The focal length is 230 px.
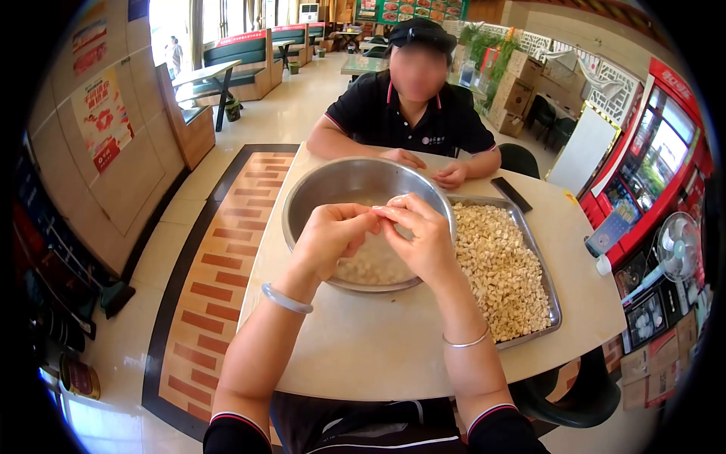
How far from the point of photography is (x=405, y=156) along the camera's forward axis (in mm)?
550

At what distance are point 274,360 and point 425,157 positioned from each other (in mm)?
630

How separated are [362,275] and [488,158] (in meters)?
0.547

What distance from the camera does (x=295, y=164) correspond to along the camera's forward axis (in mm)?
636

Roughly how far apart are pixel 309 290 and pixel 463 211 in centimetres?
41.1

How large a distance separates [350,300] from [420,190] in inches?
9.66

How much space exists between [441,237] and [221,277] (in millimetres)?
1248

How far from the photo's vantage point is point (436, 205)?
1.416 feet

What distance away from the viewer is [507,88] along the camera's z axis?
224.0 centimetres

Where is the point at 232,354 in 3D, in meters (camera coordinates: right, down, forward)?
(-0.177, 0.166, 0.240)

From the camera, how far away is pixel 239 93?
2178 mm

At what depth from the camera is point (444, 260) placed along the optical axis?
0.846 ft

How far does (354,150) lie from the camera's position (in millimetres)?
592

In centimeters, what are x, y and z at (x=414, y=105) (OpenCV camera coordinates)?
(14.8, -37.5, 62.2)

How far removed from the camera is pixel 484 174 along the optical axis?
0.643 meters

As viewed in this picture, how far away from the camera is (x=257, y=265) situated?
0.428 meters

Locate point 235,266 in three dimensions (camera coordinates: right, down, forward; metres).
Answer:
(-0.741, 0.209, 1.167)
